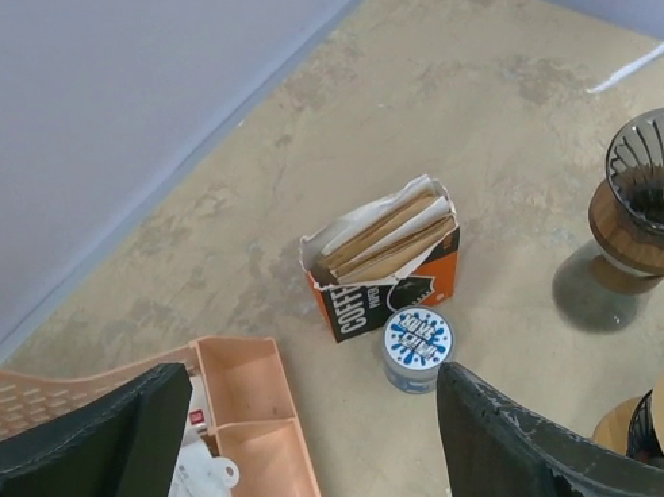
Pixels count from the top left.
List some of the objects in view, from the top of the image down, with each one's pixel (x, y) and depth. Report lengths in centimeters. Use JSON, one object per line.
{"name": "orange and black box", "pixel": [349, 311], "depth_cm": 49.3}
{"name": "small round tin", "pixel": [417, 339], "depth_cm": 46.7}

